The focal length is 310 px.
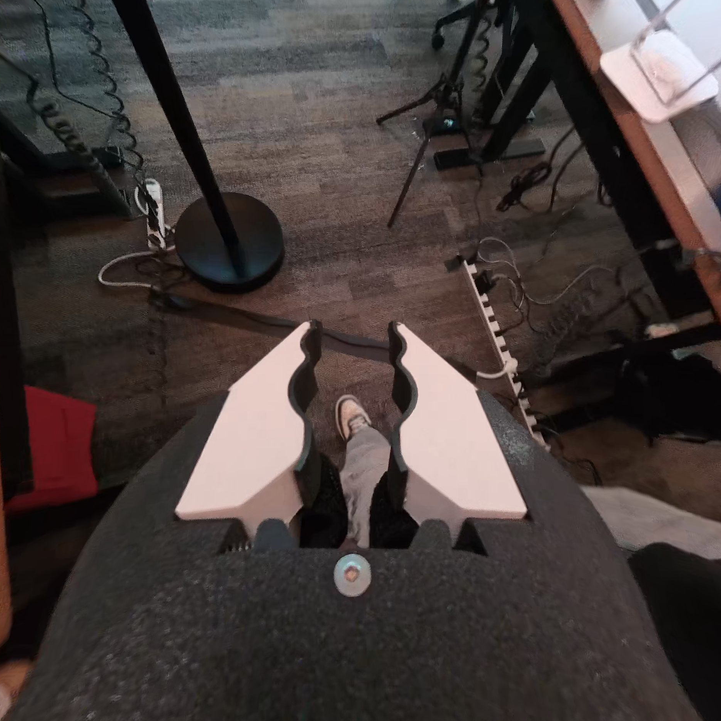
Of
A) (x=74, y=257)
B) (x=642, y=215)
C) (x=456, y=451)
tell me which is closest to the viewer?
(x=456, y=451)

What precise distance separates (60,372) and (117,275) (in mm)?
376

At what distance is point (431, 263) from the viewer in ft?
4.259

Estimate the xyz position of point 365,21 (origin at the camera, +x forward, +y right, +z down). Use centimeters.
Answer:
(154.7, 2.8, -169.2)

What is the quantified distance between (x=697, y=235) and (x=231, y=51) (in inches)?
73.52

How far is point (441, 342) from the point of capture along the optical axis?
1.227 metres

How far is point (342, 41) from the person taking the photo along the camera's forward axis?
4.916 feet

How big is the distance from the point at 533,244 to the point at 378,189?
0.733 m

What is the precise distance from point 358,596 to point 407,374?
0.212 feet

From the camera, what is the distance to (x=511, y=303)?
1310 millimetres

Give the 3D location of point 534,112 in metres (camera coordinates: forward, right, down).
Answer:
(1.566, 0.878, -1.248)

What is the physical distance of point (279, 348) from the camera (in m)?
0.114

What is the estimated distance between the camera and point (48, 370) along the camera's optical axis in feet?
3.322

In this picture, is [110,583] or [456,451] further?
[456,451]

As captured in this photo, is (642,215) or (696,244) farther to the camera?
(642,215)

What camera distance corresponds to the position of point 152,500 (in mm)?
64

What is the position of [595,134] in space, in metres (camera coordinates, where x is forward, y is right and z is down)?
(0.691, 0.522, -0.500)

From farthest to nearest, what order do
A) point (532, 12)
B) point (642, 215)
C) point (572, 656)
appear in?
1. point (532, 12)
2. point (642, 215)
3. point (572, 656)

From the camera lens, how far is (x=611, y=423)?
124.9cm

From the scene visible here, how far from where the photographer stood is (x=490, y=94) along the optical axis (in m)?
1.346

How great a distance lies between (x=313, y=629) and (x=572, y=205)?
1.908 meters

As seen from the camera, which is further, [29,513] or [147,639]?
[29,513]

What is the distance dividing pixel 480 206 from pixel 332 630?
163.1 cm
